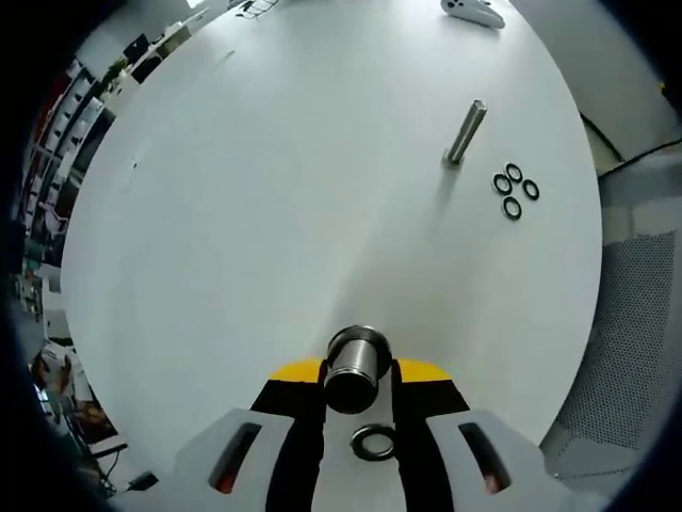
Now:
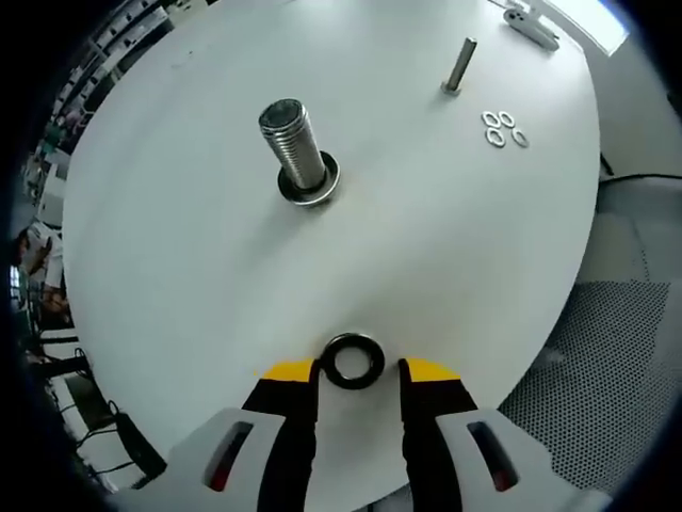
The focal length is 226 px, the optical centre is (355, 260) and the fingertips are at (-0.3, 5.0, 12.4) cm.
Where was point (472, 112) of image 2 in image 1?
[482, 182]
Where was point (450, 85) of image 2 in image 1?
[453, 157]
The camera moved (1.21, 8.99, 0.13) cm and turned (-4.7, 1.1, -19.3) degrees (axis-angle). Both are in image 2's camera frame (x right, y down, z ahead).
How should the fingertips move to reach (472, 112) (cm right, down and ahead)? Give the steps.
Same point in image 1: (482, 182)
Lens distortion: too large to triangulate
Depth by eye ≈ 14.2 cm
Right of the camera ≈ 9.9 cm
Down from the camera ≈ -12.5 cm
From the fingertips = (right, down, depth) − fingertips = (9.9, -12.5, 14.2) − (-0.3, 5.0, 12.4) = (10.2, -17.5, 1.8) cm
If I closed now, would that point be between the fingertips? no
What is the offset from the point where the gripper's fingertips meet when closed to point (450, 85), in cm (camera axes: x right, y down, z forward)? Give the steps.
Same point in image 1: (453, 157)
Lens distortion: too large to triangulate
Depth by eye ≈ 13.6 cm
Right of the camera ≈ 8.0 cm
Down from the camera ≈ -14.7 cm
From the fingertips = (right, down, depth) − fingertips = (8.0, -14.7, 13.6) − (-0.3, 5.0, 12.4) = (8.3, -19.7, 1.2) cm
If I closed now, would that point be between the fingertips? no
